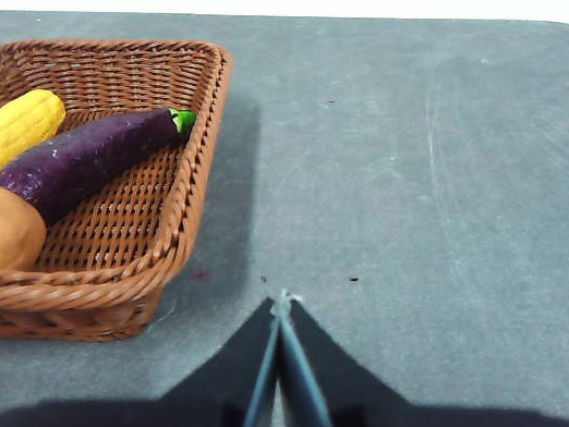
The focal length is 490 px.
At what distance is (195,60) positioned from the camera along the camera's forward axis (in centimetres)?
40.0

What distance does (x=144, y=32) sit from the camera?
0.607 meters

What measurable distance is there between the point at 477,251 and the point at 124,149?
0.234 metres

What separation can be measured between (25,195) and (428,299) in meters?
0.223

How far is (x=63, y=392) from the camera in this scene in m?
0.222

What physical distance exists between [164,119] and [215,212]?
0.082 meters

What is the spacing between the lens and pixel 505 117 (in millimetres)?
454

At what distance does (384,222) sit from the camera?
32.6 cm

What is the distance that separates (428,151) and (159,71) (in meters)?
0.230

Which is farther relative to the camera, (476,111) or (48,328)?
(476,111)

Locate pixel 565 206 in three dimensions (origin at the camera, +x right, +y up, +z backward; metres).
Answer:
(0.197, 0.005, -0.346)

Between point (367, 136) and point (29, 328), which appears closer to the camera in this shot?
point (29, 328)

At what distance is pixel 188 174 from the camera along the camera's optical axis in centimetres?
25.5

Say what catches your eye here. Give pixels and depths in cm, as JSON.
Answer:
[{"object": "basket", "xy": [188, 198], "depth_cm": 24.1}]

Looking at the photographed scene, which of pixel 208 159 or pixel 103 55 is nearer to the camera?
pixel 208 159

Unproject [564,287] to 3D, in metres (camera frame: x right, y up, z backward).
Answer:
(0.161, -0.042, -0.284)

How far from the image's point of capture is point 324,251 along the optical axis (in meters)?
0.302

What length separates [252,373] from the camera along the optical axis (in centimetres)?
8.7
